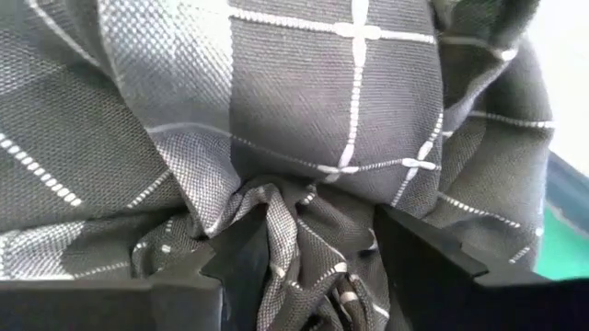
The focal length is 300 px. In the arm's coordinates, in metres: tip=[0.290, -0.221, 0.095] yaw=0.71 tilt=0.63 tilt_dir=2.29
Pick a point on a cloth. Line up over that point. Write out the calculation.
Cloth: pixel (195, 109)
Spot straight below the gripper: (325, 217)
Error right in the image ~ -0.036 m
Error up in the image ~ 0.023 m
Image right, in the arm's axes = (cos(yaw), sin(yaw)) = (cos(0.71), sin(0.71)) = (0.758, 0.652)
Image up, in the arm's axes = (-sin(yaw), cos(yaw)) = (-0.652, 0.758)
Move = error right * image right + error up * image up = -0.036 * (0.758, 0.652) + 0.023 * (-0.652, 0.758) = (-0.042, -0.006) m
New position = tip + move = (0.290, -0.221) + (-0.042, -0.006) = (0.248, -0.227) m
Distance to move = sqrt((-0.042)**2 + (-0.006)**2) = 0.042 m
Already lined up (within 0.02 m)? 0.042 >= 0.02, so no
